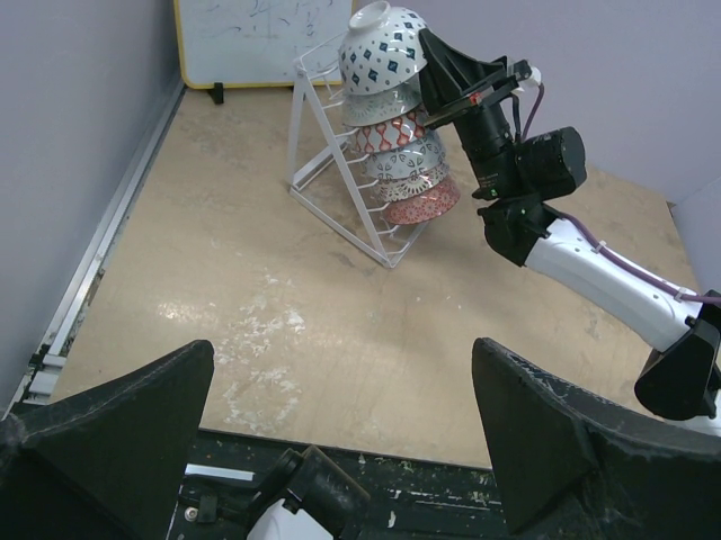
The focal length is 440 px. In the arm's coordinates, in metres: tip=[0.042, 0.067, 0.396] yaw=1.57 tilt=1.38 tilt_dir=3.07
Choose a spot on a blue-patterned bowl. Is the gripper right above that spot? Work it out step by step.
Blue-patterned bowl: pixel (381, 51)
Where the gripper would land: (227, 473)
Offset right in the picture ≈ 0.074 m
Offset up in the picture ≈ 0.394 m
Picture right, in the arm's axes = (cos(yaw), sin(yaw)) = (cos(1.57), sin(1.57)) = (0.001, 1.000)
Picture up, in the arm's axes = (-sin(yaw), cos(yaw)) = (-1.000, 0.001)
Move = offset right · picture right + offset up · picture up = 0.074 · (0.001, 1.000) + 0.394 · (-1.000, 0.001) = (-0.394, 0.074) m
Goal = tip + move = (0.042, 0.067) + (-0.394, 0.074) = (-0.352, 0.141) m
Length of the move = √((-0.394)² + 0.074²) = 0.401 m
Lined up (within 0.02 m)? 0.401 ≥ 0.02, so no
